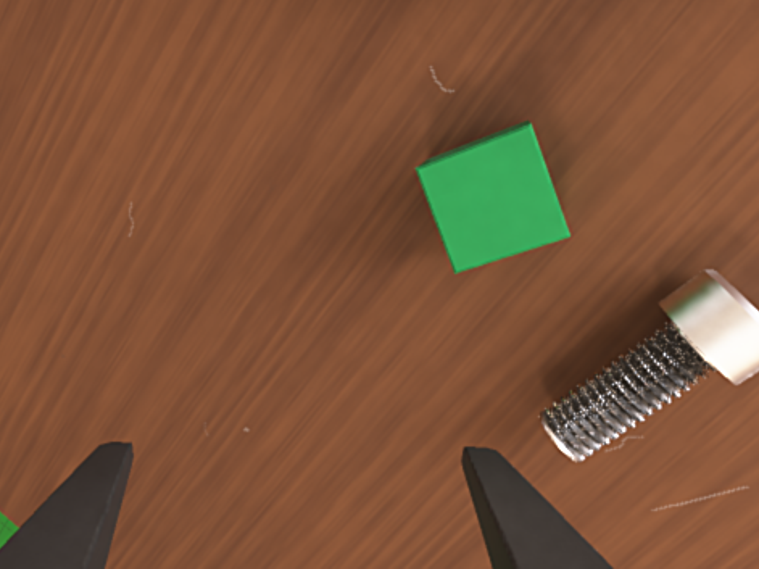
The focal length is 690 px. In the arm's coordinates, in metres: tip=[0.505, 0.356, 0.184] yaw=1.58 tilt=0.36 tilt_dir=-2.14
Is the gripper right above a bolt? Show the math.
Bolt: pixel (667, 365)
Where the gripper would land: (402, 276)
Offset right in the image ≈ 0.082 m
Offset up in the image ≈ -0.014 m
Image right, in the arm's axes = (cos(yaw), sin(yaw)) = (cos(1.58), sin(1.58)) = (-0.009, 1.000)
Image up, in the arm's axes = (-sin(yaw), cos(yaw)) = (-1.000, -0.009)
Move = offset right * image right + offset up * image up = 0.082 * (-0.009, 1.000) + (-0.014) * (-1.000, -0.009) = (0.013, 0.082) m
New position = tip + move = (0.505, 0.356) + (0.013, 0.082) = (0.518, 0.438) m
Length of the move = sqrt(0.013^2 + 0.082^2) = 0.083 m
Lined up (within 0.02 m)? 0.083 >= 0.02, so no
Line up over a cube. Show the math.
Cube: pixel (492, 199)
Where the gripper would land: (402, 276)
Offset right in the image ≈ 0.028 m
Offset up in the image ≈ 0.034 m
Image right, in the arm's axes = (cos(yaw), sin(yaw)) = (cos(1.58), sin(1.58)) = (-0.009, 1.000)
Image up, in the arm's axes = (-sin(yaw), cos(yaw)) = (-1.000, -0.009)
Move = offset right * image right + offset up * image up = 0.028 * (-0.009, 1.000) + 0.034 * (-1.000, -0.009) = (-0.034, 0.028) m
New position = tip + move = (0.505, 0.356) + (-0.034, 0.028) = (0.471, 0.384) m
Length of the move = sqrt((-0.034)^2 + 0.028^2) = 0.044 m
Lined up already (within 0.02 m)? 0.044 >= 0.02, so no
